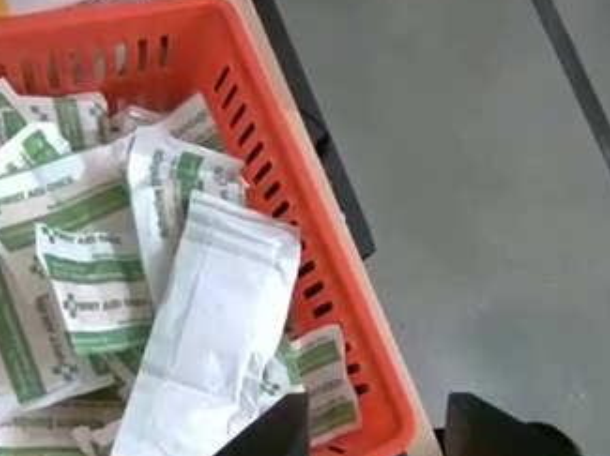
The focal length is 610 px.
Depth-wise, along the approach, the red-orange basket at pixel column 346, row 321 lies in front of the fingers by 7.7 centimeters.
